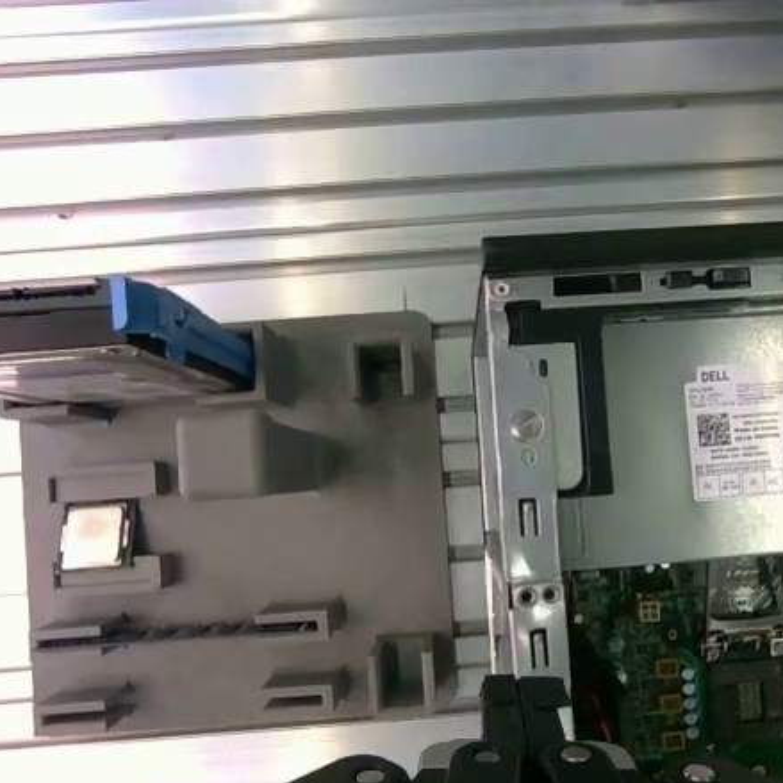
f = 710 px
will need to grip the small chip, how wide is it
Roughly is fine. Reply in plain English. I'd put it at 37 mm.
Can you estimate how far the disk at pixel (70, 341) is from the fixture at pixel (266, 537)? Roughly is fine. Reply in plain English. roughly 167 mm
